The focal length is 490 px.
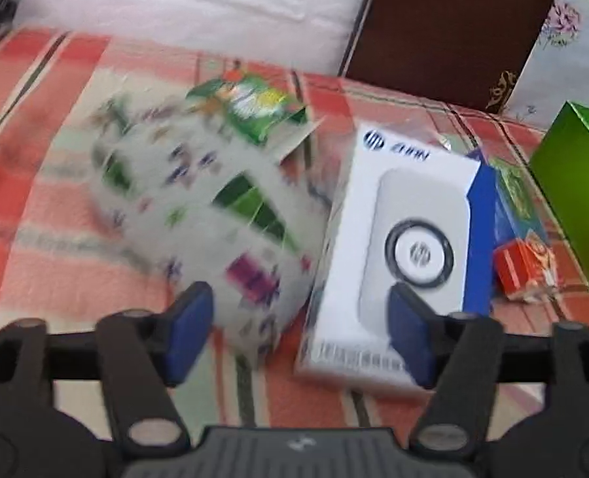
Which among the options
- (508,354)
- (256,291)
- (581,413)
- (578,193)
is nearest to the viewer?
(581,413)

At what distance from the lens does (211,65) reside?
1.212 ft

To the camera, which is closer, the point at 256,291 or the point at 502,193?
the point at 256,291

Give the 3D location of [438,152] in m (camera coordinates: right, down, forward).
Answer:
(0.069, -0.041, 0.226)

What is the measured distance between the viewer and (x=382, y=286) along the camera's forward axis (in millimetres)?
196

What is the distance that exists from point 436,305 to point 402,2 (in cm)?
29.2

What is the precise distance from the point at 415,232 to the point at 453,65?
0.28 meters

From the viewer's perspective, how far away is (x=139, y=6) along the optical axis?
36.8 centimetres

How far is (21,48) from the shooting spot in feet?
1.03

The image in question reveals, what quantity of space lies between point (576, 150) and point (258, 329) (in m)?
0.28

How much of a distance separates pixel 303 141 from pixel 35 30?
249 mm

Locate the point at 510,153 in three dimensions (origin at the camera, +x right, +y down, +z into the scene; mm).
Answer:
(190, -71, 396)

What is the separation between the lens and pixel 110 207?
0.684ft

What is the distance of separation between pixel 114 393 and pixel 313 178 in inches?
9.52

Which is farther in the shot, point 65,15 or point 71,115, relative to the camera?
point 65,15

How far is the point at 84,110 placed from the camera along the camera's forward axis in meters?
0.28

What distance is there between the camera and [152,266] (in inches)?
8.79

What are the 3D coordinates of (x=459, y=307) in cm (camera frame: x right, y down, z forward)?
(7.0, 3.0, 19.9)

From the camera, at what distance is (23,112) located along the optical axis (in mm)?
260

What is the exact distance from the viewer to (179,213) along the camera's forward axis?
20.2 centimetres

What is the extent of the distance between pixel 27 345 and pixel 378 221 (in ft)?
0.51

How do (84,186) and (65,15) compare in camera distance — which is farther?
(65,15)

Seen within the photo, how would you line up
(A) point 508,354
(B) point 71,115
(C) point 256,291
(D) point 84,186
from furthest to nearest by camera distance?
(B) point 71,115
(D) point 84,186
(C) point 256,291
(A) point 508,354
